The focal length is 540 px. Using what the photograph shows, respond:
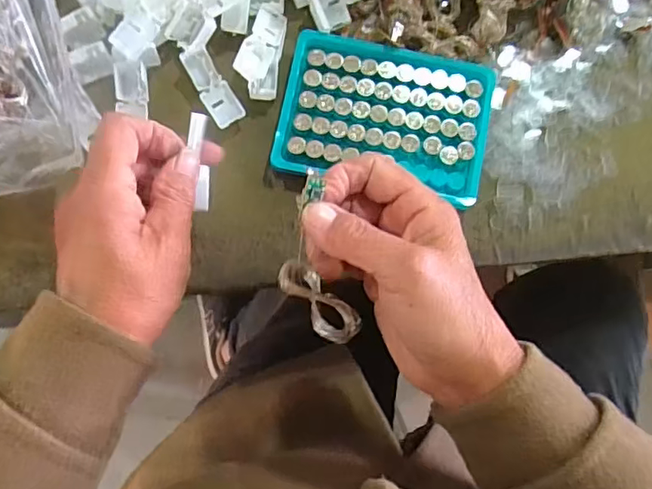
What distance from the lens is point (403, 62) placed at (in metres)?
0.343

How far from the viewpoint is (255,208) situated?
349 millimetres

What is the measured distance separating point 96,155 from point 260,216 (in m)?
0.114

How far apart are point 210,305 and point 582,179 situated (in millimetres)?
586

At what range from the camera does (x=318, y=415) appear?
405mm

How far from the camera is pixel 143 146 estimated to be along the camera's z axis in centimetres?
28.1

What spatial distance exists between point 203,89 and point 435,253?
19.0 centimetres

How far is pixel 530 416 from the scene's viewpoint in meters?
0.242

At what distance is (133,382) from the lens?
0.847ft

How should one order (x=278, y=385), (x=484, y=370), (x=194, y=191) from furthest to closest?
(x=278, y=385) > (x=194, y=191) > (x=484, y=370)

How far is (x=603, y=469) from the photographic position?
0.237 m

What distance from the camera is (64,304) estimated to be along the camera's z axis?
24.6cm

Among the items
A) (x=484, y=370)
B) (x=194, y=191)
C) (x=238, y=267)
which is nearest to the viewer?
(x=484, y=370)

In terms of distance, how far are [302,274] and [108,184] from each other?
10.9 cm

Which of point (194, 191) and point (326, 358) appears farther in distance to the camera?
point (326, 358)

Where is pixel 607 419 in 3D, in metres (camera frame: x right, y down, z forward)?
(0.129, 0.080, 0.249)

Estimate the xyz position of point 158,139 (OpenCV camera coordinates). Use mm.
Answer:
(-88, -55, 284)

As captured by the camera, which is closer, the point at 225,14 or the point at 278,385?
the point at 225,14

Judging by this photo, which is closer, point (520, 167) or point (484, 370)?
point (484, 370)

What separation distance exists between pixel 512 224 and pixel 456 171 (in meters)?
0.051

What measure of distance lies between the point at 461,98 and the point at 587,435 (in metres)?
0.207

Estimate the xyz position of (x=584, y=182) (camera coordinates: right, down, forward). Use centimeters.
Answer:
(16.8, -4.0, 35.3)

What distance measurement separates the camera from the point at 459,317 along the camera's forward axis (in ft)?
0.798
